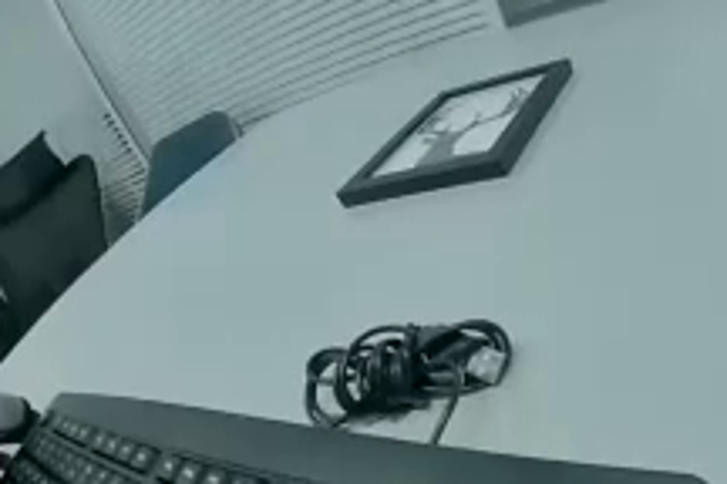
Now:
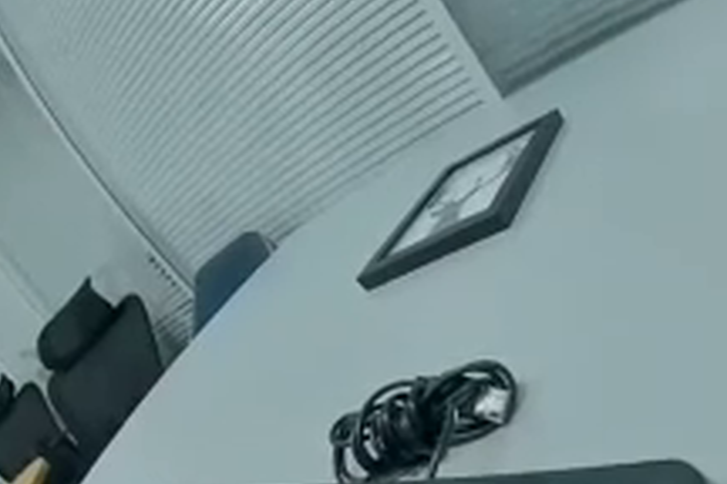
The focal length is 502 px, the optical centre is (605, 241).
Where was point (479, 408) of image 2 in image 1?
[472, 366]
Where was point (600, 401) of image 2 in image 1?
[592, 380]
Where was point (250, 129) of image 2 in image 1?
[237, 6]
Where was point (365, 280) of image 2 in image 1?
[344, 197]
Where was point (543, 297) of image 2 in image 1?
[539, 259]
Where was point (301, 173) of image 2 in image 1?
[281, 60]
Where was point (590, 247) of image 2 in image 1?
[591, 217]
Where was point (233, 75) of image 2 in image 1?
out of view
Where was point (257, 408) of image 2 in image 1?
[219, 310]
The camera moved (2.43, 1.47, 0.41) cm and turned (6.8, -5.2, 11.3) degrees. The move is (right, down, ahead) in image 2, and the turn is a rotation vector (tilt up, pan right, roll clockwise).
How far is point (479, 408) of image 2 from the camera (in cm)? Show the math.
In image 1: (472, 366)
Lens distortion: small
With the camera's turn undone = (472, 366) rotated by (-6.8, 5.2, -11.3) degrees = (549, 448)
Shift in x = 549 - 479 = 70 px
Pixels from centre = 549 - 605 = -56 px
Depth = (focal length * move right - pixels from centre * move ahead) / shift = (502 * 2.43 - (-56) * 0.41) / 70 = (1219.86 - (-22.96)) / 70 = 1242.82 / 70 = 17.8 cm
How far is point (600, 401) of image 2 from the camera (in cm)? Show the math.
In image 1: (592, 380)
Lens distortion: small
With the camera's turn undone = (592, 380) rotated by (-6.8, 5.2, -11.3) degrees = (673, 442)
Shift in x = 673 - 600 = 73 px
Pixels from centre = 673 - 605 = 68 px
Depth = (focal length * move right - pixels from centre * move ahead) / shift = (502 * 2.43 - 68 * 0.41) / 73 = (1219.86 - 27.88) / 73 = 1191.98 / 73 = 16.3 cm
